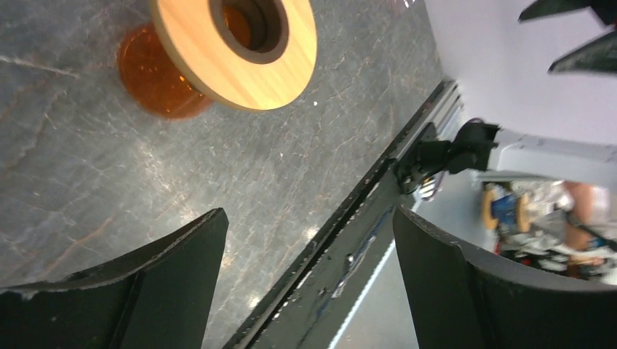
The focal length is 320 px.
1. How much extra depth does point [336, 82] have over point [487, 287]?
about 412 millimetres
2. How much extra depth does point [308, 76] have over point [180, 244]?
about 140 millimetres
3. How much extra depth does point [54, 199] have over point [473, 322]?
about 163 millimetres
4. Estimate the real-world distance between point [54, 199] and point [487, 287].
about 292 millimetres
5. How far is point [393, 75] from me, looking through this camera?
about 602 millimetres
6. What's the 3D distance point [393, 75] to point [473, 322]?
about 584 millimetres
